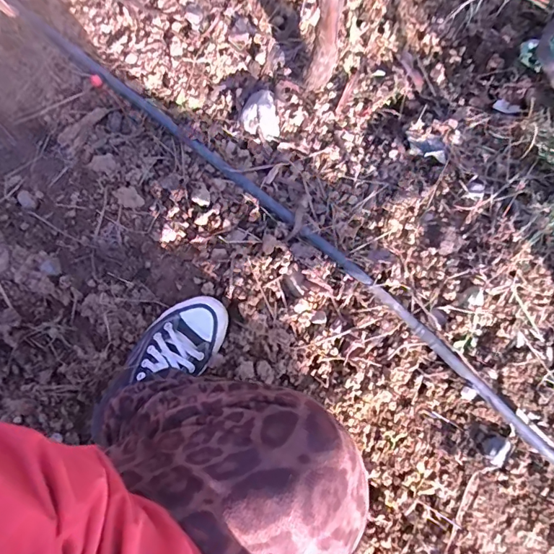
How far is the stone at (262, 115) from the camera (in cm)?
68.9
